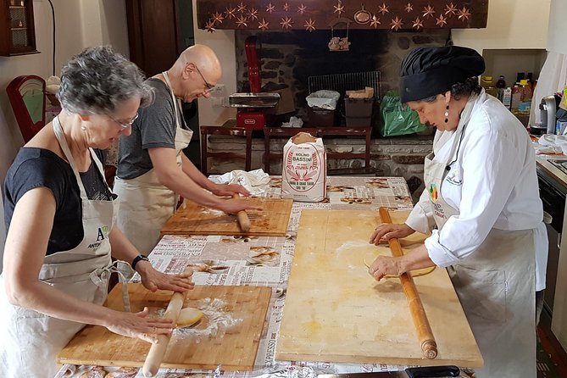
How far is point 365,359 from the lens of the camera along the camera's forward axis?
4.02 ft

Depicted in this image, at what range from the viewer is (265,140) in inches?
152

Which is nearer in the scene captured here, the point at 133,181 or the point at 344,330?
the point at 344,330

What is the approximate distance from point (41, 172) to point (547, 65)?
330 centimetres

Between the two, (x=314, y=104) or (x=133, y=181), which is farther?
(x=314, y=104)

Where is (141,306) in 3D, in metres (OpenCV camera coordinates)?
(-0.36, 0.30, 1.47)

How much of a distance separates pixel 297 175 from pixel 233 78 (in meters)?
2.10

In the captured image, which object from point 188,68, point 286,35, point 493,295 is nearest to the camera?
point 493,295

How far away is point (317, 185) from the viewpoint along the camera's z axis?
234 cm

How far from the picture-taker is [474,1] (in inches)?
145

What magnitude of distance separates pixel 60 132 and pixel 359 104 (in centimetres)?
284

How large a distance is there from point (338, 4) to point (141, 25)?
1.77 metres

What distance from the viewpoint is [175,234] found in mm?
2021

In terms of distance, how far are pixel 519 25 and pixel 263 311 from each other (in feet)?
10.4

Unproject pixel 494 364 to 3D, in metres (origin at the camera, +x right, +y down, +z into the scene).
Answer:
(0.62, 0.51, 1.71)

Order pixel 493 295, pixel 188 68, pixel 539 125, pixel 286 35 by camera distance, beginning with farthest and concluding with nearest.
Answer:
pixel 286 35 → pixel 539 125 → pixel 188 68 → pixel 493 295

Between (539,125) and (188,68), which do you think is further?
(539,125)

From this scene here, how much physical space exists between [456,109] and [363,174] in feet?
7.21

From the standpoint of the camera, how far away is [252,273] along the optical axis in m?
1.70

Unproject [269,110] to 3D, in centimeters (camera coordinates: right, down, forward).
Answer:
(-10, -54, 400)

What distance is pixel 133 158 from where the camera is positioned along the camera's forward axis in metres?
2.23

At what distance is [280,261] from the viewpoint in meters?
1.78

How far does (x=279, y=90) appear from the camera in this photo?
14.1 ft
